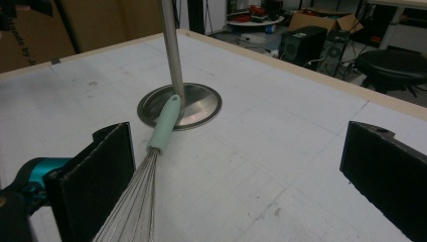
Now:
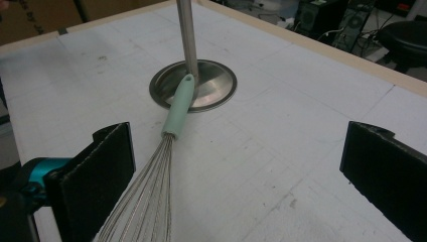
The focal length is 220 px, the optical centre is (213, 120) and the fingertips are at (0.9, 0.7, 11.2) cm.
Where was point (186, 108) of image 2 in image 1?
[172, 125]
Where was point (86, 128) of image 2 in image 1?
[72, 147]
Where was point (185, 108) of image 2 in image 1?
[171, 125]
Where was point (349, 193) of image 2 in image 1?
[332, 200]
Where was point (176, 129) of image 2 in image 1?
[161, 144]
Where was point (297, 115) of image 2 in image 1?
[280, 130]
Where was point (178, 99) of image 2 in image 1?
[164, 116]
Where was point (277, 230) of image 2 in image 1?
[262, 239]
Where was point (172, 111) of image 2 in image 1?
[158, 127]
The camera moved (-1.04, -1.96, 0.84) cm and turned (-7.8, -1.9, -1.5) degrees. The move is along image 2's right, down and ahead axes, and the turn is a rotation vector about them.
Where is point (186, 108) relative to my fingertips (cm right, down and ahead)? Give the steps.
Match in image 1: (172, 125)
Lens distortion: small
With the camera's turn undone = (172, 125) rotated by (7.8, 1.9, 1.5) degrees = (180, 94)
Disparity in y = 94 - 108 = -14 px
Pixels from centre = 94 - 120 = -26 px
Depth = (focal length * move down - pixels from centre * move ahead) / disparity = (220 * (-1.96) - (-26) * 0.84) / (-14) = (-431.2 - (-21.84)) / (-14) = -409.36 / (-14) = 29.2 cm
Right of the camera = (x - centre x) * depth / focal length = (186 - 213) * 29.2 / 220 = -3.6 cm
Down from the camera = (y - centre y) * depth / focal length = (108 - 120) * 29.2 / 220 = -1.6 cm
Offset = (right, down, depth) - fingertips = (-3.6, -1.6, 29.2) - (0.9, 0.7, 11.2) = (-4.5, -2.3, 18.0) cm
Between the fingers? no
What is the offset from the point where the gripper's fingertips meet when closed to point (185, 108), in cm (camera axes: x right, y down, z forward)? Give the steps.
Match in image 1: (171, 125)
Lens distortion: small
With the camera's turn undone = (171, 125) rotated by (7.8, 1.9, 1.5) degrees = (179, 94)
Disparity in y = 94 - 108 = -14 px
Pixels from centre = 94 - 120 = -26 px
Depth = (focal length * move down - pixels from centre * move ahead) / disparity = (220 * (-1.96) - (-26) * 0.84) / (-14) = (-431.2 - (-21.84)) / (-14) = -409.36 / (-14) = 29.2 cm
Right of the camera = (x - centre x) * depth / focal length = (185 - 213) * 29.2 / 220 = -3.7 cm
Down from the camera = (y - centre y) * depth / focal length = (108 - 120) * 29.2 / 220 = -1.6 cm
Offset = (right, down, depth) - fingertips = (-3.7, -1.6, 29.2) - (0.9, 0.7, 11.2) = (-4.6, -2.3, 18.0) cm
Between the fingers? no
